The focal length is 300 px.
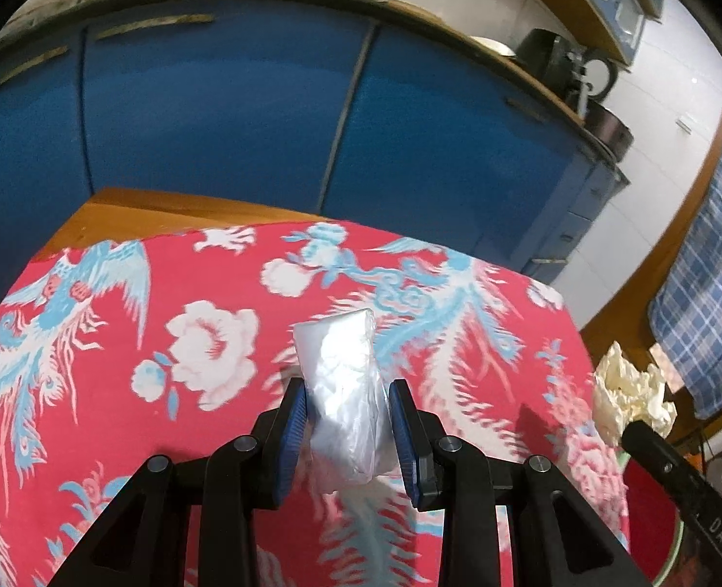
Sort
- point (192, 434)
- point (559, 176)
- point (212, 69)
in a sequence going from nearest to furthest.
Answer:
point (192, 434) → point (212, 69) → point (559, 176)

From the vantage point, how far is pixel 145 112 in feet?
0.842

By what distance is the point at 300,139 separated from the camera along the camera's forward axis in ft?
1.293

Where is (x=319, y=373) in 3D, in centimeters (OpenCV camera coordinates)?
(-1.6, 3.0, 11.1)

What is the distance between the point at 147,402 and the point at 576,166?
104.7 centimetres

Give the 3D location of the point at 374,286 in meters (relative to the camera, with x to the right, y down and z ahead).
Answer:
(0.010, -0.006, 0.233)

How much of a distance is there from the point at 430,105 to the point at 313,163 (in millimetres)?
220

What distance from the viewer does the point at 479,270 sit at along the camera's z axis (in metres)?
0.293

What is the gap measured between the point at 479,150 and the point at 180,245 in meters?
0.563

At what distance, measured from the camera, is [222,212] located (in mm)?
250

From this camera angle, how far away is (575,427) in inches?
7.39

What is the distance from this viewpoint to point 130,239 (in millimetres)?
196

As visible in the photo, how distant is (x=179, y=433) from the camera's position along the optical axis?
120 mm

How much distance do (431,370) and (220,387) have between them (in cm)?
13.2

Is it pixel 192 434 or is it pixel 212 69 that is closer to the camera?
pixel 192 434

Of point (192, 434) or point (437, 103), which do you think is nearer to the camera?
point (192, 434)

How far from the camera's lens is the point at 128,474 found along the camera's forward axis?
0.094 metres

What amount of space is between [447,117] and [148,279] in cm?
50.5

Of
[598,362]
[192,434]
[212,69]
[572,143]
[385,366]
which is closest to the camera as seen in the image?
[192,434]

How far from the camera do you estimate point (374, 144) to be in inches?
17.68

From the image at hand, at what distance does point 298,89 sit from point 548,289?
1.359 ft

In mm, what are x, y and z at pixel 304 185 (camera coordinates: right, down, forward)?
(-90, -177, 461)
